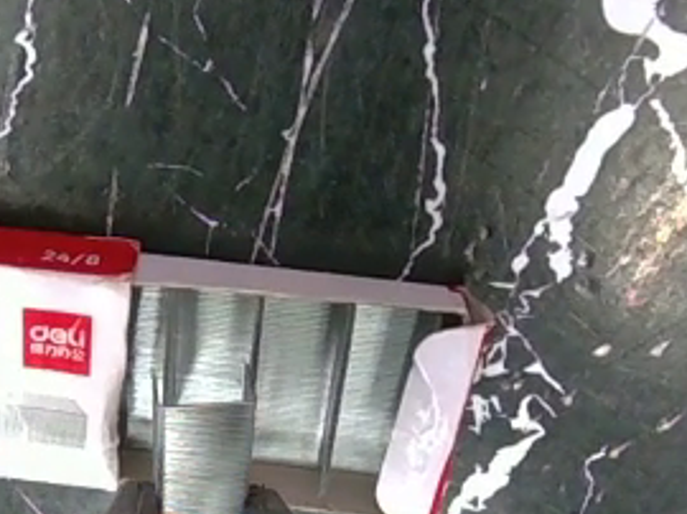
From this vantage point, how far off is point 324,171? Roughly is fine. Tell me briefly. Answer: Looking through the camera, point 324,171 is about 14 centimeters away.
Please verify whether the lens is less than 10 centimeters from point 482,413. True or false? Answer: false
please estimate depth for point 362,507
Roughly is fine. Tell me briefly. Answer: Seen from the camera, point 362,507 lies at a depth of 16 centimeters.
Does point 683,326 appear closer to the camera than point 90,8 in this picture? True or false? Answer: false
